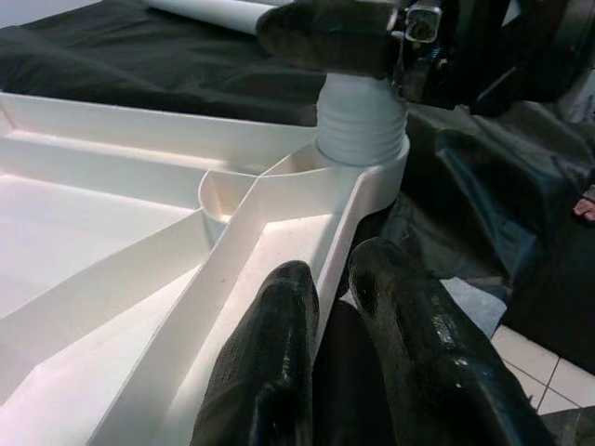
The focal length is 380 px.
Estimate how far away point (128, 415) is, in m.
0.12
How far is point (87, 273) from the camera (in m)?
0.15
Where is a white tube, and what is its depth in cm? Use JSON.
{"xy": [363, 113], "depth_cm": 17.4}
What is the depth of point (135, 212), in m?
0.21
